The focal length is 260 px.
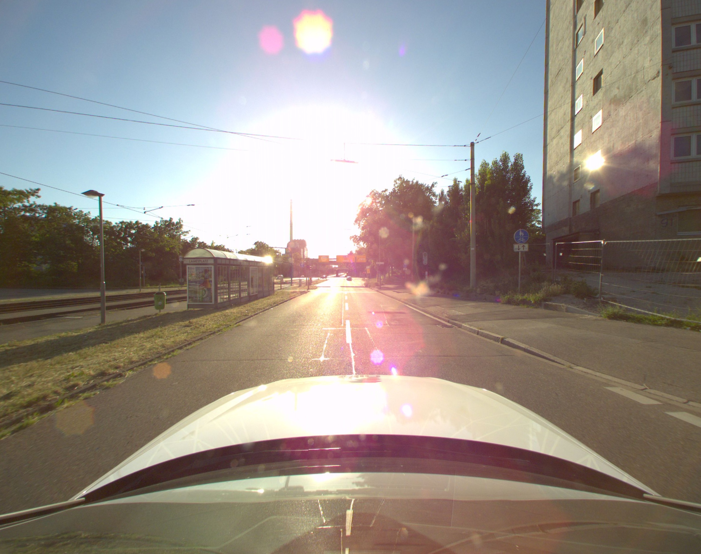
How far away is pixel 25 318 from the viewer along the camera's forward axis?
10891 mm

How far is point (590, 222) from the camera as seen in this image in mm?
19368

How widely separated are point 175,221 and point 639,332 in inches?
2888

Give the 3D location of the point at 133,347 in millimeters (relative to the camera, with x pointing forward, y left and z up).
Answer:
(5595, 4732, -1522)

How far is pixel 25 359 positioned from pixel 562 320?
12.2 m

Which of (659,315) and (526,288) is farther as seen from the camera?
(526,288)

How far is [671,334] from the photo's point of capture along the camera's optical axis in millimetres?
5303

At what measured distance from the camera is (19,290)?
33.1 meters

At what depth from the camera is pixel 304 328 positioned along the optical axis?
25.3ft

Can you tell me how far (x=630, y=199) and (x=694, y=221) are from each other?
2851 mm

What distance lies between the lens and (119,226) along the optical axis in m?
49.9

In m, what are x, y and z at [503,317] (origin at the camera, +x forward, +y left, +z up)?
(8.26, -4.67, -1.30)

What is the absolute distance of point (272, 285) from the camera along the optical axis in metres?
22.2

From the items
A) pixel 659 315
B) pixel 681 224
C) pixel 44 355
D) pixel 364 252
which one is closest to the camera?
pixel 44 355

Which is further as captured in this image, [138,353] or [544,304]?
[544,304]

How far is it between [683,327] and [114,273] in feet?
197

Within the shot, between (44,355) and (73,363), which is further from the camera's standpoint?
(44,355)

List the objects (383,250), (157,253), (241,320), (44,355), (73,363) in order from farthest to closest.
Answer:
(383,250)
(157,253)
(241,320)
(44,355)
(73,363)

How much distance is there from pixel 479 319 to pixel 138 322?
11625mm

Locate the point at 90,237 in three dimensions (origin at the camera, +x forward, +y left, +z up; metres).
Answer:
(44.97, 45.37, 6.41)

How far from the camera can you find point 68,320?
32.5ft

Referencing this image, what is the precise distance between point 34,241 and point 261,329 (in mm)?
53378

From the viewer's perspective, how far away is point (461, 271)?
2414cm
